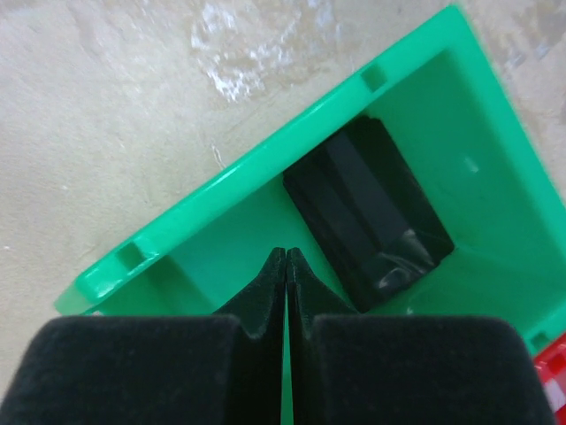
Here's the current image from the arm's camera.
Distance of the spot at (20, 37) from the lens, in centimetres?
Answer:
Approx. 16 centimetres.
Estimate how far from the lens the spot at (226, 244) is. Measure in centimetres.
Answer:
Approx. 18 centimetres.
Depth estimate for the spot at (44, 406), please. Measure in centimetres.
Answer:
Approx. 3 centimetres.
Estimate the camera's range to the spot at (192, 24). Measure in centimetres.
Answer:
Approx. 17 centimetres.
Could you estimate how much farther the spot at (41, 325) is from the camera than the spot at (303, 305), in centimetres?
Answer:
Approx. 9 centimetres.
